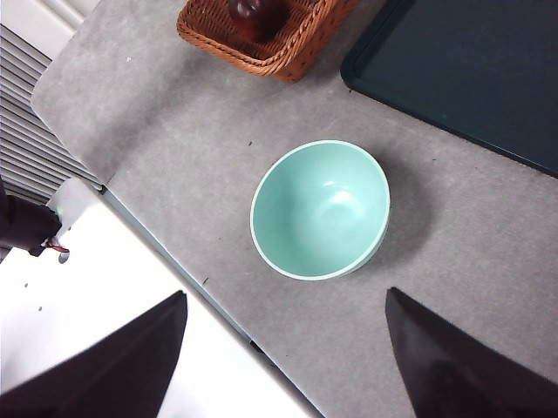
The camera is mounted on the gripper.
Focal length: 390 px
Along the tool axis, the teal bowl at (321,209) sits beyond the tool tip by 24.0 centimeters.
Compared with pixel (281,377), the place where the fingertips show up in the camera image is higher.
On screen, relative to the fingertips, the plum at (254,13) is higher.
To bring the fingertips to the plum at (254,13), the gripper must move 3.6 centimeters left, 11.5 centimeters up and 38.4 centimeters forward.
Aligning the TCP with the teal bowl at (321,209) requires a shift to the right.
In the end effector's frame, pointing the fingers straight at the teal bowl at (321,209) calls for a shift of 3.3 centimeters right and 6.3 centimeters down.
